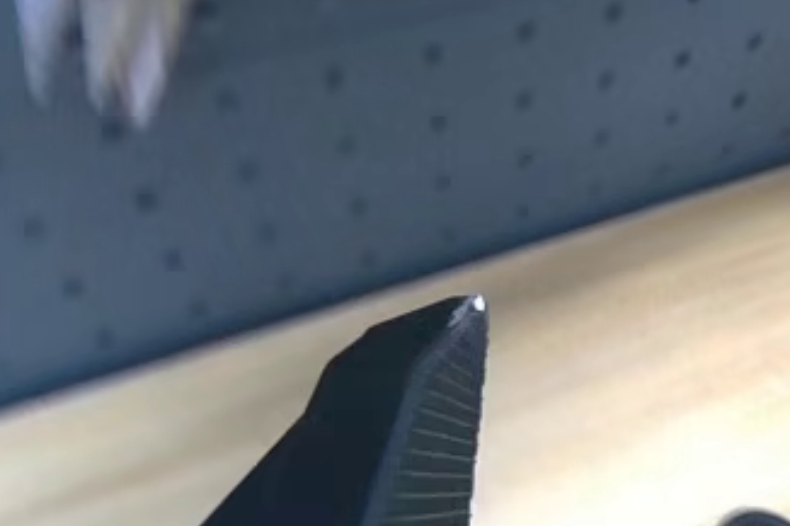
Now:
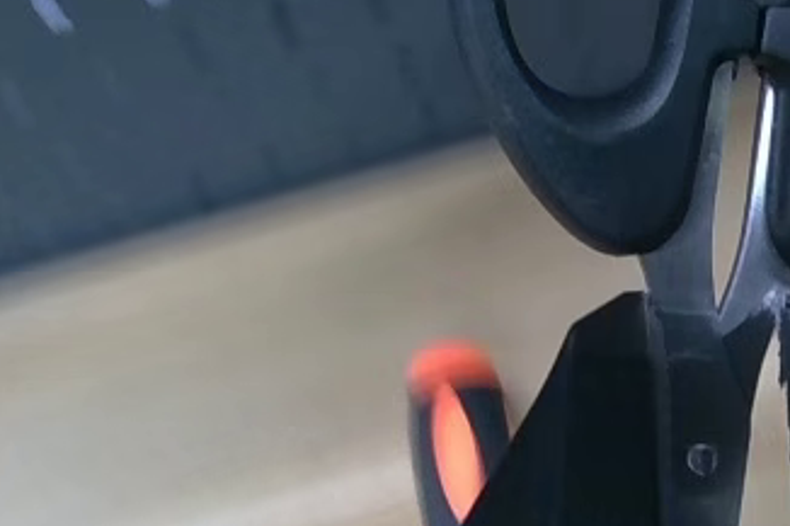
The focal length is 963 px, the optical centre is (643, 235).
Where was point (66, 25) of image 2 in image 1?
out of view
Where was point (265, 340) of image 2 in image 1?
out of view
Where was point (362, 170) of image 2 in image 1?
[137, 362]
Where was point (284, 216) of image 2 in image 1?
[45, 419]
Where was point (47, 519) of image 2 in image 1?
out of view
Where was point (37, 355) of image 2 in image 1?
out of view
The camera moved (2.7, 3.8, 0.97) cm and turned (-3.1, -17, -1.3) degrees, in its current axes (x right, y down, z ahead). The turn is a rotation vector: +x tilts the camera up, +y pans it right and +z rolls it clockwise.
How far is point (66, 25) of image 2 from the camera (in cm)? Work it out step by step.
Same point in image 1: out of view, so can't triangulate
Depth: about 23.1 cm
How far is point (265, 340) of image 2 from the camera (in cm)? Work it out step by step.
Same point in image 1: out of view, so can't triangulate
Depth: about 26.4 cm
